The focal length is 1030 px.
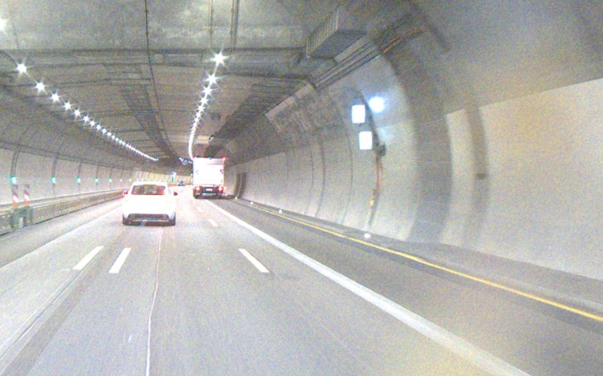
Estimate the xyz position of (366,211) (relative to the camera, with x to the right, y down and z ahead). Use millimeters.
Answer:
(1992, 704, 32515)

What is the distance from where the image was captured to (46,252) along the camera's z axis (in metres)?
21.4

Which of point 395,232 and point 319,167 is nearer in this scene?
point 395,232

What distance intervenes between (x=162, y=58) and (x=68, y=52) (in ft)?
11.0

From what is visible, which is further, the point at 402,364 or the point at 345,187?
the point at 345,187

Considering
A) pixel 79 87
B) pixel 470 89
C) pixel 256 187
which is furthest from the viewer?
pixel 256 187

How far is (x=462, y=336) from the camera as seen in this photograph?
1070 cm

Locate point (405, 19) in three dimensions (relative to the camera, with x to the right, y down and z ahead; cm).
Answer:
(237, -370, 2399)

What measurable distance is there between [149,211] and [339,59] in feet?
26.1

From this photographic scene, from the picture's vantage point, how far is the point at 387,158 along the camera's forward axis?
99.2ft

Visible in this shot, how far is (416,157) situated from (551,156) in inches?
303

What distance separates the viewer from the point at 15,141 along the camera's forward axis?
192 feet

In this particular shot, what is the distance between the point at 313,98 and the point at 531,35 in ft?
67.8

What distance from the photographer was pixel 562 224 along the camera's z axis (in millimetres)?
18297

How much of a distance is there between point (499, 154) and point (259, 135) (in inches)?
1726

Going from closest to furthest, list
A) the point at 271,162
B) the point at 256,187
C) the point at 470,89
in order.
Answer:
the point at 470,89
the point at 271,162
the point at 256,187

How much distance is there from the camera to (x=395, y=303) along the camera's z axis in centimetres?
1345

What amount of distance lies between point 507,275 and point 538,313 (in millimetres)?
4191

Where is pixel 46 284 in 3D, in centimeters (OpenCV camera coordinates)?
(-374, 135, 1481)

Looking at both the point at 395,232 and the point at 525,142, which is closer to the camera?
the point at 525,142

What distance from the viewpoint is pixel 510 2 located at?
60.1ft

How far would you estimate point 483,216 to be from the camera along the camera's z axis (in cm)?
2262

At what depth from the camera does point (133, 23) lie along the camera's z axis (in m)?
29.7
